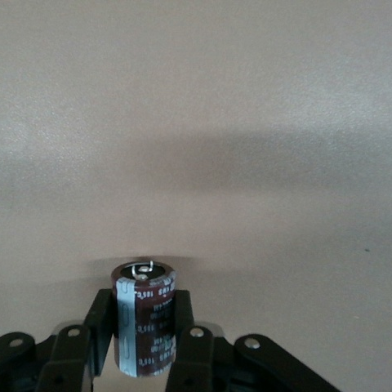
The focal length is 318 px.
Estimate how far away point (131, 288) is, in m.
0.141
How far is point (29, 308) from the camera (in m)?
0.180
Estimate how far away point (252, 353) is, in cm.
10.4
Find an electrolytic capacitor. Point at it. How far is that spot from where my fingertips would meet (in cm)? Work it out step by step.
Where the fingertips would meet: pixel (142, 319), depth ≈ 16.4 cm
Electrolytic capacitor: pixel (143, 315), depth ≈ 14.4 cm
Ahead = object depth − fingertip depth = 14.4 − 16.4 = -2.0 cm
Right of the fingertips ≈ 0.2 cm
Down from the fingertips ≈ -1.0 cm
Total distance = √(ahead² + right² + down²) = √((-2.0)² + 0.2² + (-1.0)²) = 2.2 cm
